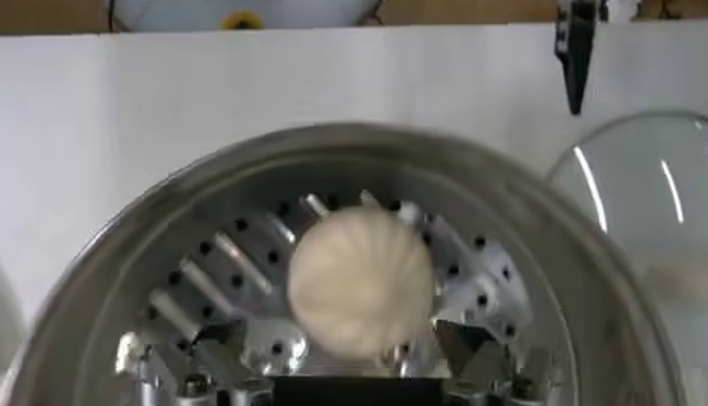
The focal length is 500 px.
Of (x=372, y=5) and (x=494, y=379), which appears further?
(x=372, y=5)

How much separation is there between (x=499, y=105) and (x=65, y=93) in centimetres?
36.9

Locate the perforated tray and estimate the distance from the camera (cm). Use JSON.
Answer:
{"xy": [240, 268], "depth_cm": 26.6}

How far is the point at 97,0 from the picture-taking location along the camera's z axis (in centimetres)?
112.7

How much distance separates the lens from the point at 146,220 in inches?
8.64

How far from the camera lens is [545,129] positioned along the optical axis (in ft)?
1.512

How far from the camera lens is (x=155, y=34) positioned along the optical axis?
401 mm

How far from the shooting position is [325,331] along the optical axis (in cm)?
23.6

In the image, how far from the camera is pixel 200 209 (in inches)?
10.04

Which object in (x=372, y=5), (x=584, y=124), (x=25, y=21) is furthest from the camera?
(x=25, y=21)

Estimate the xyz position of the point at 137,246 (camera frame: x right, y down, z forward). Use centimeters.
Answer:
(-10.9, 2.2, 24.0)

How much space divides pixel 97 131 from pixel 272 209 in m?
0.212

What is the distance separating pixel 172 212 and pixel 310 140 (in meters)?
0.087

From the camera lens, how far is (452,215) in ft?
0.943

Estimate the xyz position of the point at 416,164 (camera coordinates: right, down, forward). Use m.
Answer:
(0.033, -0.021, 0.271)

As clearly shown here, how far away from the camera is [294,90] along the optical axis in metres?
0.421

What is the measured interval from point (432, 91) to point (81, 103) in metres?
0.296

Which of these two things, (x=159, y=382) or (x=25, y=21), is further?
(x=25, y=21)
